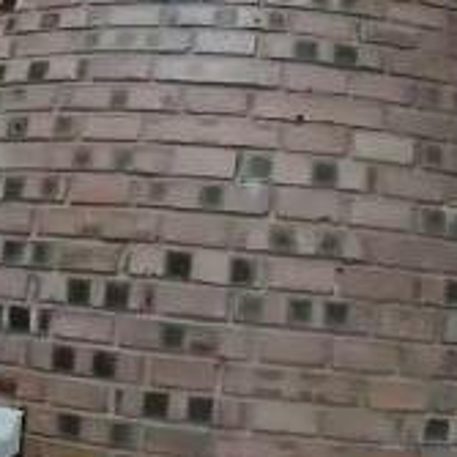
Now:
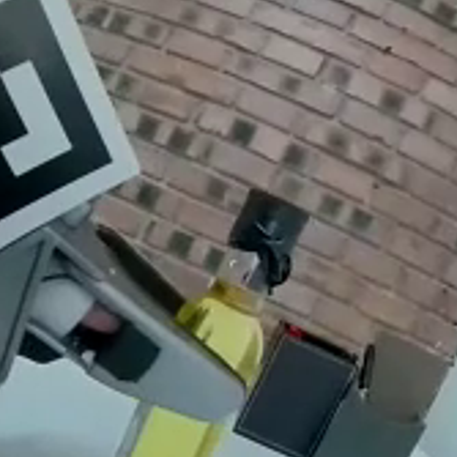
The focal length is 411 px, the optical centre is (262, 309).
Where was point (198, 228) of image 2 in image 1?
[169, 382]
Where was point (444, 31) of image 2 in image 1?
[350, 75]
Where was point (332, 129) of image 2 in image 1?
[271, 228]
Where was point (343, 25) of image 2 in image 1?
[244, 110]
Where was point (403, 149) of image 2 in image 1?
[354, 220]
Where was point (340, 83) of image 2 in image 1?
[263, 174]
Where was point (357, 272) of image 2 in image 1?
[352, 369]
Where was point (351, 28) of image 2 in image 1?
[253, 110]
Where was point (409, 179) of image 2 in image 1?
[371, 250]
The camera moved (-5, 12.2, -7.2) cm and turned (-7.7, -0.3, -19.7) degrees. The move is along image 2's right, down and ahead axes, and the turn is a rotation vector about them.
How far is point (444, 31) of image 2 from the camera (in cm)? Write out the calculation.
Match in image 1: (350, 75)
Lens distortion: too large to triangulate
Depth ≈ 67.6 cm
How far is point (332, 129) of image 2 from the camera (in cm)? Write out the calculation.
Match in image 1: (271, 228)
Lens distortion: too large to triangulate
Depth ≈ 71.2 cm
